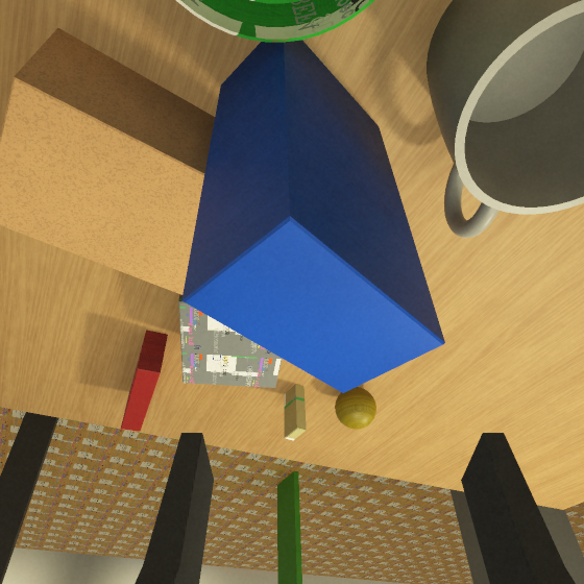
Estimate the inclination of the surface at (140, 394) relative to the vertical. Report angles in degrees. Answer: 90°
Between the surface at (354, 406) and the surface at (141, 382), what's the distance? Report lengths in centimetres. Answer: 20.5 centimetres
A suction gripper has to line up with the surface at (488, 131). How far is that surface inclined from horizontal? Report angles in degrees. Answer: 83°
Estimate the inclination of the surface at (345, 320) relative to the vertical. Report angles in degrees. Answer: 90°
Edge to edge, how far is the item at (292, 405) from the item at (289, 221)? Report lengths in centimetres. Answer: 25.2 centimetres
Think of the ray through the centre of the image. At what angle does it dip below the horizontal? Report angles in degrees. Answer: 43°
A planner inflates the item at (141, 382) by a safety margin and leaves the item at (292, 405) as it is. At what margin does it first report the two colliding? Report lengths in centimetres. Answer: 13.6 centimetres
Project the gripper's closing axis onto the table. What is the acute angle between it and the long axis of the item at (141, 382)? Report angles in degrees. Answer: 68°
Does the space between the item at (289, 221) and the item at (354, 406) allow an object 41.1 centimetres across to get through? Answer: no
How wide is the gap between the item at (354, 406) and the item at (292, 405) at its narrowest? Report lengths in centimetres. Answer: 3.3 centimetres
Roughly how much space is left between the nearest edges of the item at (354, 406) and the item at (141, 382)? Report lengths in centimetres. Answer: 18.2 centimetres
